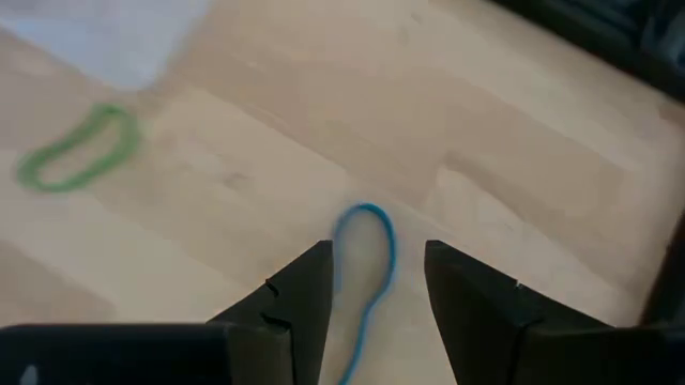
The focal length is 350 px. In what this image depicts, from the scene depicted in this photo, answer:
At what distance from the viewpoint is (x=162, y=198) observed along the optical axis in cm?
21.2

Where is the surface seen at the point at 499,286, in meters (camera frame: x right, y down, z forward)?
(0.033, 0.020, 0.073)

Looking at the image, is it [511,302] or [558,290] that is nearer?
[511,302]

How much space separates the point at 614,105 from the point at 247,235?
0.857 feet

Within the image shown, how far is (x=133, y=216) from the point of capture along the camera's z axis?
0.689ft

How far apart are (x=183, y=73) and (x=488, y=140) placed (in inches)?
8.10

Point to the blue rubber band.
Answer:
[366,268]

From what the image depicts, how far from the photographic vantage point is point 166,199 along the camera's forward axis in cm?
21.2

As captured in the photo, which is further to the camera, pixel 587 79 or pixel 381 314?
pixel 587 79

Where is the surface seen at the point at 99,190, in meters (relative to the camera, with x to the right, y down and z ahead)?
(-0.151, -0.002, 0.211)

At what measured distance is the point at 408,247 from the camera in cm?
21.5

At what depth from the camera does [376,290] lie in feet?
0.689

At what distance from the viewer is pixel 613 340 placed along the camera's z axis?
0.132 feet

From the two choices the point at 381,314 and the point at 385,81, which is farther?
the point at 385,81

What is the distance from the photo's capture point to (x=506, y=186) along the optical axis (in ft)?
0.732

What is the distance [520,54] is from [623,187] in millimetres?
113

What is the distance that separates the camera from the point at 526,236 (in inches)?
8.61

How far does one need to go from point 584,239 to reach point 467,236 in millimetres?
77
